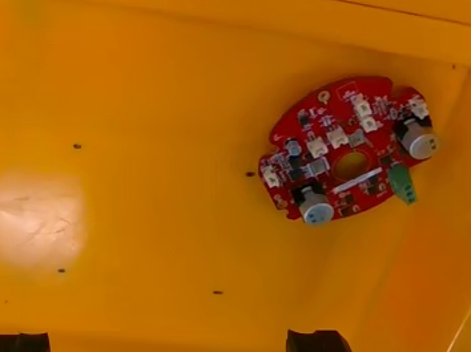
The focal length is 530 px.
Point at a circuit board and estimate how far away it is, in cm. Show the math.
Position in the image: (351, 146)
Edges: (259, 168), (430, 128)
Size in the image = √((430 - 259)² + (168 - 128)²) = 176 px
Physical size ≈ 8.6 cm
Distance from the camera = focal length × physical size / size in the image = 530 × 8.6 / 176 = 25.9 cm
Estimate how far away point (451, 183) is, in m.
0.272
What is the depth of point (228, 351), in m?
0.343
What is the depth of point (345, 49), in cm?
26.0
